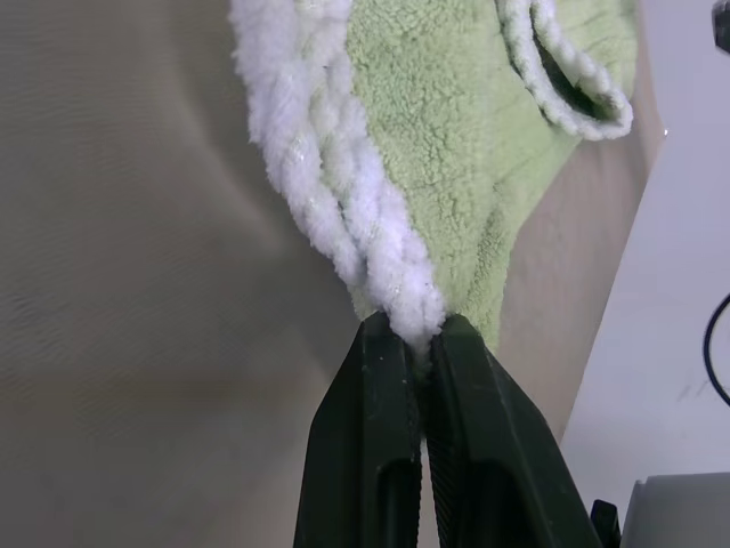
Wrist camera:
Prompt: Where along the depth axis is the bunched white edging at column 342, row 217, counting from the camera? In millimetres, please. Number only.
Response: 81

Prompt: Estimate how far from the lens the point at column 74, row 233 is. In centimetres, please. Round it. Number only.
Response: 7

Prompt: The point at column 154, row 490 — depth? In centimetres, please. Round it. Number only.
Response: 8

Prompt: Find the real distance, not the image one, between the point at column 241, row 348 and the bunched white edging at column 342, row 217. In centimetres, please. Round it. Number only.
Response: 4

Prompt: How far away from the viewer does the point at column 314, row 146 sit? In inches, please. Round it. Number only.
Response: 3

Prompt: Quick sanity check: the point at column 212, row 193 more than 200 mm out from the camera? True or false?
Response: false

